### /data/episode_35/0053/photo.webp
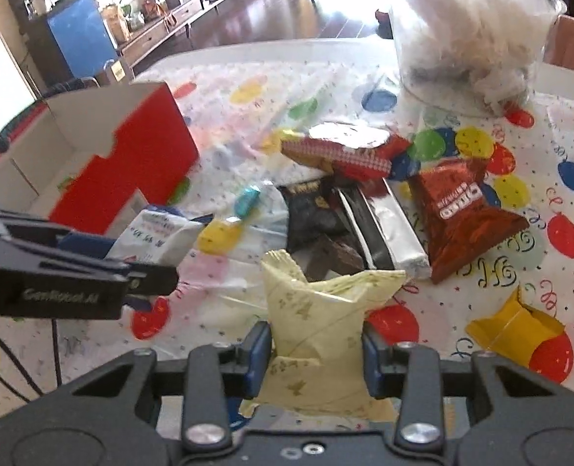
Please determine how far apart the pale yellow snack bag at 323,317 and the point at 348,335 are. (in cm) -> ~1.1 cm
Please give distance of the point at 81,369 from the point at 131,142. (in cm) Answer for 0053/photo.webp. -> It comes to 21.5 cm.
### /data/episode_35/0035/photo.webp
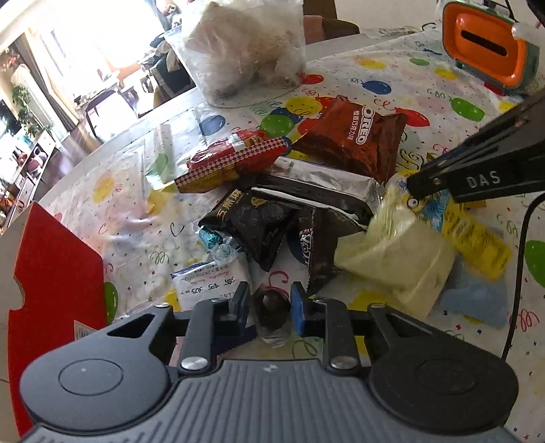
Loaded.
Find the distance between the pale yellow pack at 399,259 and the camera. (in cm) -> About 13.2 cm.
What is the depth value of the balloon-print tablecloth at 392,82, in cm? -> 31.1 cm, roughly.
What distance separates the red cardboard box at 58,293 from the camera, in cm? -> About 14.8 cm from the camera.
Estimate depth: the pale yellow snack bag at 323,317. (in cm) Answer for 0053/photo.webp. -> 12.6 cm, roughly.
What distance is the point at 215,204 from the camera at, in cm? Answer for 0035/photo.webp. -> The depth is 24.5 cm.
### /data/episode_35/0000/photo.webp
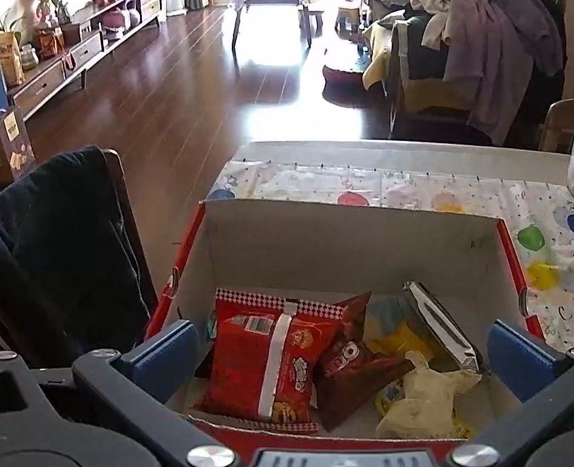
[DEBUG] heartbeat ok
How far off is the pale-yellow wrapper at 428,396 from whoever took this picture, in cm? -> Its depth is about 30.7 cm.
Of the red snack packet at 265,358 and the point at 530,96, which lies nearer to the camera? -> Should be the red snack packet at 265,358.
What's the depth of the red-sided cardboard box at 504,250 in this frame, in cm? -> Somewhere near 35.9 cm.
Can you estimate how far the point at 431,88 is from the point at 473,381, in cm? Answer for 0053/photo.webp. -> Somewhere around 42.4 cm.
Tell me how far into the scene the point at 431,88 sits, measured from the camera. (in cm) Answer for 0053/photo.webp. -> Around 41.2 cm.
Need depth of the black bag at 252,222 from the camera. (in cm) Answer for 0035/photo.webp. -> It's 18.8 cm away.
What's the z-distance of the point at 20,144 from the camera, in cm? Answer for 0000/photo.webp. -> Roughly 196.5 cm from the viewpoint.
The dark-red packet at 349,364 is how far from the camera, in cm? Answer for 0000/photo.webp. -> 33.1 cm or so.
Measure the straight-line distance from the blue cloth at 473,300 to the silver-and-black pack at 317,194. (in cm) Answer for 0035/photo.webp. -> That's roughly 14.6 cm.
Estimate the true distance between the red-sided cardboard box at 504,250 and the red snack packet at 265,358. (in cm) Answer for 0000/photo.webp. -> I get 21.9 cm.
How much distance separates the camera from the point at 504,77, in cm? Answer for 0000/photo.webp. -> Approximately 173.3 cm.
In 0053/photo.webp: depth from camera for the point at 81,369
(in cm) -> 27.6 cm from the camera.
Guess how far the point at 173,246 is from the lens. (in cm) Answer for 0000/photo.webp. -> About 167.0 cm.
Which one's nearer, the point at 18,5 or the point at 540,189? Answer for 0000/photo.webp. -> Going with the point at 540,189.
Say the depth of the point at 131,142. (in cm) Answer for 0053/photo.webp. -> 32.0 cm from the camera.
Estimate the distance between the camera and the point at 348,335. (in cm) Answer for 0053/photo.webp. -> The point at 348,335 sits about 12.3 cm away.
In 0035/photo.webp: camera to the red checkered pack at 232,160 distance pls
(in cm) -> That's 21.0 cm.
